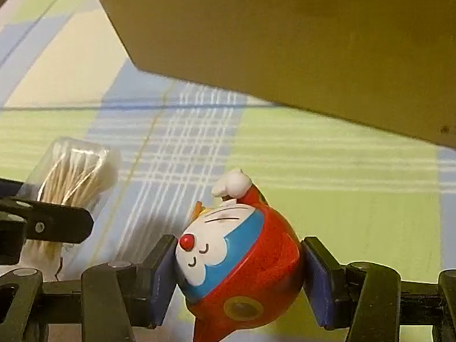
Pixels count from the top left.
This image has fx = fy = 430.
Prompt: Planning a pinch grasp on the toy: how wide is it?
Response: Around 37 mm, I'd say.

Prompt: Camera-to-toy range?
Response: I'd estimate 115 mm.

